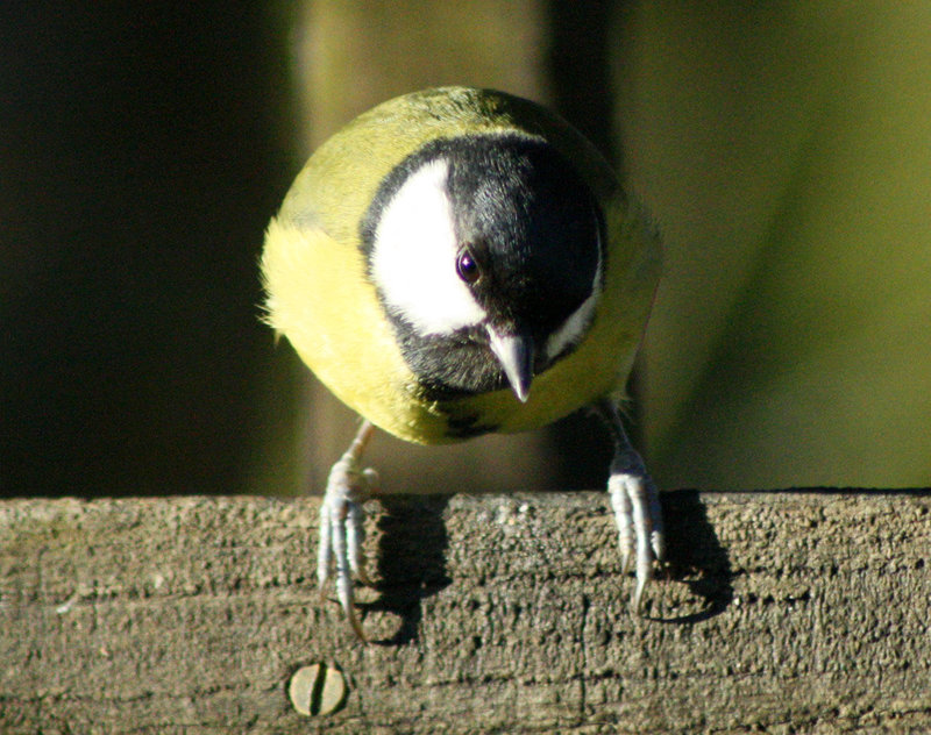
1. Identify whichever of the bird and the screw head lies farther from the camera.
The bird.
2. Along the viewing direction, how far away is point (x=57, y=469), in cm?
29.5 cm.
3. closer one? point (x=428, y=622) / point (x=115, y=340)
Point (x=428, y=622).
4. If you stretched a string from the bird near (x=466, y=295) straight to the screw head near (x=318, y=690), how long would it be, in cm?
6.5 cm.
5. Depth to point (x=418, y=504), please. Measure in cm.
21.7 cm.
6. how far is it point (x=418, y=504) to point (x=57, y=469)
Measure in cm.
10.2 cm.
